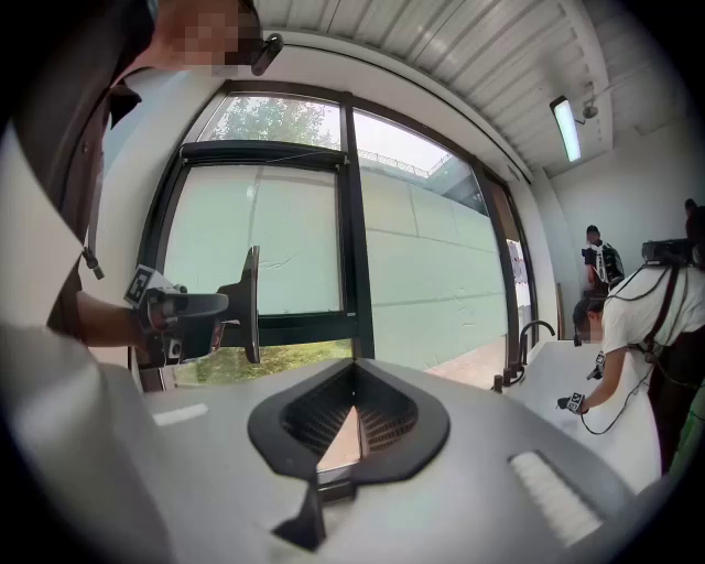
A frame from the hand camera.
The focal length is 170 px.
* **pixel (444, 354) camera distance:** 95cm.
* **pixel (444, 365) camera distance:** 94cm.
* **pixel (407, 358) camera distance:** 83cm.
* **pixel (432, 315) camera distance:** 94cm.
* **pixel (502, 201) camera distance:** 170cm.
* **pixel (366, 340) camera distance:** 67cm.
